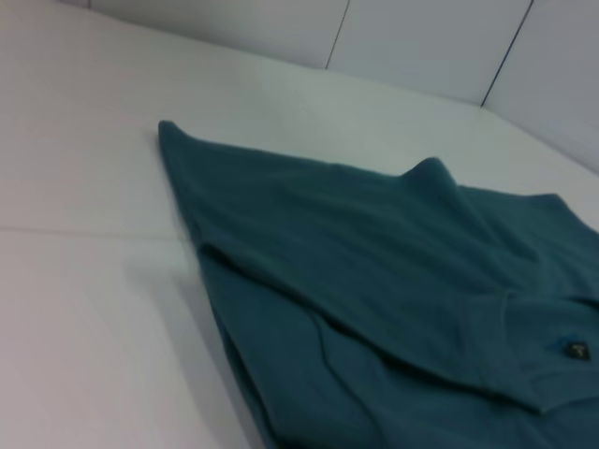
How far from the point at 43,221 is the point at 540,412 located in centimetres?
30.5

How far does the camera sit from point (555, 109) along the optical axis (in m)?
1.06

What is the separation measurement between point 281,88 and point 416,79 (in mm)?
398

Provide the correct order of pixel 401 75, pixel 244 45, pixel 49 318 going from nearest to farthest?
1. pixel 49 318
2. pixel 244 45
3. pixel 401 75

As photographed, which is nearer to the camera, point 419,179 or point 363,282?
point 363,282

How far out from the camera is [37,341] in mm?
255

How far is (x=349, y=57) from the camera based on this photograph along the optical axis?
1.00m

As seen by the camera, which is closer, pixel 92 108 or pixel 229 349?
pixel 229 349

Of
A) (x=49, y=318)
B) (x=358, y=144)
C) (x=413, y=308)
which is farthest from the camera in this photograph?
(x=358, y=144)

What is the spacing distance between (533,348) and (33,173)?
0.35 meters

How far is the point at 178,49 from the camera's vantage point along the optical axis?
79.3 centimetres

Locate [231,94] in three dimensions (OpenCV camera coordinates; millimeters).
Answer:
(-74, -163, 691)

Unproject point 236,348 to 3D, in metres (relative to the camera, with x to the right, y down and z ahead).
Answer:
(-0.028, 0.060, 0.284)

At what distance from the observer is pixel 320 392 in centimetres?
26.5

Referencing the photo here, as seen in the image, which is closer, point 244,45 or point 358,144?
point 358,144

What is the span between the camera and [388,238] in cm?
46.3

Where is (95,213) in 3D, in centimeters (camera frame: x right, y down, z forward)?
(-12.4, -0.9, 36.1)

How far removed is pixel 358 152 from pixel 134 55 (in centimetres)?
29.7

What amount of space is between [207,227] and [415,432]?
0.19m

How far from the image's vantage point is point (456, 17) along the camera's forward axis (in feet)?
3.44

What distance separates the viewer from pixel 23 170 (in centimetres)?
38.0

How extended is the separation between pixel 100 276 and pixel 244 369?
96 millimetres

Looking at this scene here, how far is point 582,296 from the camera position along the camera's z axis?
475mm
